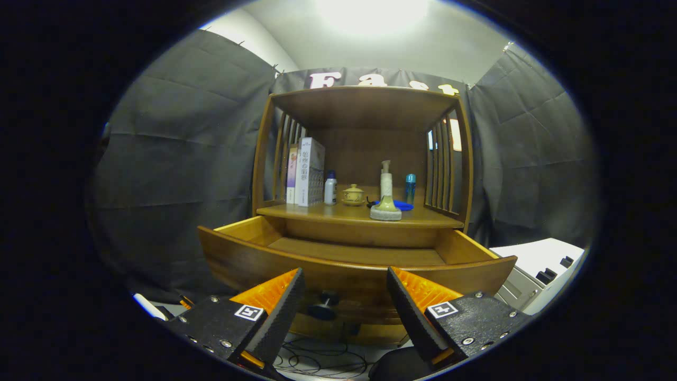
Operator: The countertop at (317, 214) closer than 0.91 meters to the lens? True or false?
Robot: true
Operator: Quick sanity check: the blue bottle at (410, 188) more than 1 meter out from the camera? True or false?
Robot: false
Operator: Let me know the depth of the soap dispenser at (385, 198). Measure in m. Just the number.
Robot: 0.403
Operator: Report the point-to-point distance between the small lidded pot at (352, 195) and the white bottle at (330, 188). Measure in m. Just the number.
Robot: 0.081
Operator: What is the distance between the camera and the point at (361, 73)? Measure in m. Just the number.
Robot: 1.236
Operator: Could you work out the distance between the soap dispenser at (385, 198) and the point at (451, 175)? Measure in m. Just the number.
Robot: 0.224
